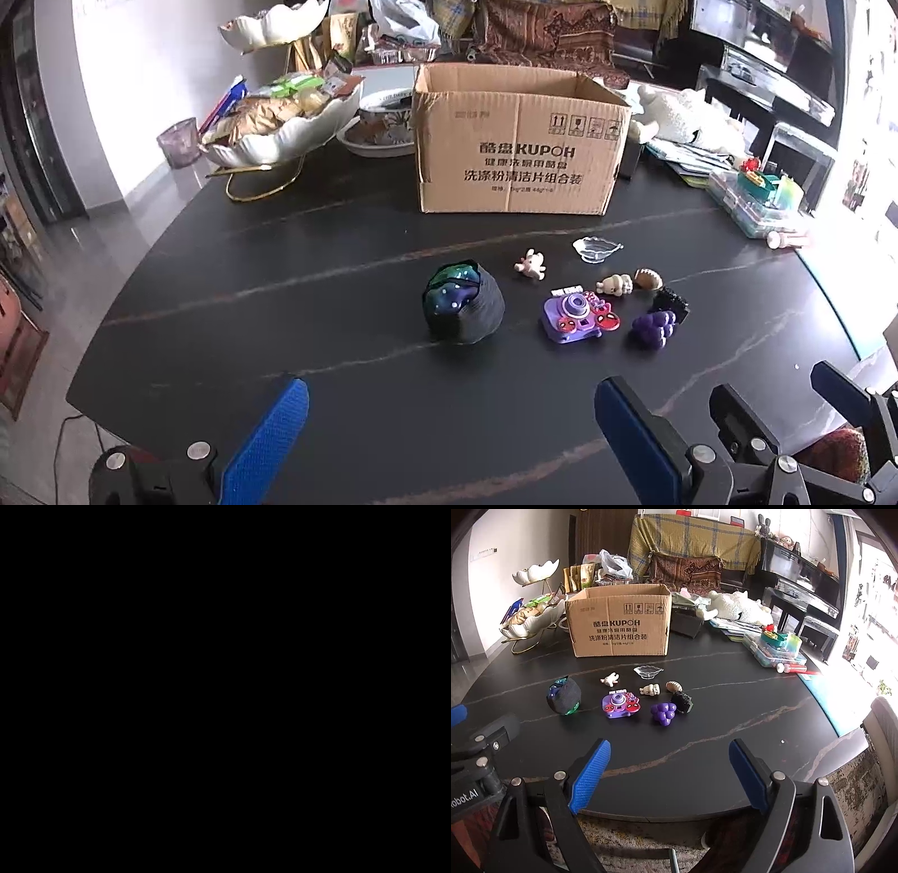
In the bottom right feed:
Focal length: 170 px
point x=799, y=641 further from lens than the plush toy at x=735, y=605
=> No
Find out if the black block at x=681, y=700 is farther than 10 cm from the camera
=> Yes
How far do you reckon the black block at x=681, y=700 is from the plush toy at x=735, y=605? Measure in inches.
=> 18.4
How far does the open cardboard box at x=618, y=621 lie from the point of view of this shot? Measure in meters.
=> 0.336
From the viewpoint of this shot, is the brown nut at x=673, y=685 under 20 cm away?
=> No
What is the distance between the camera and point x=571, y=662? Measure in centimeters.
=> 37.7
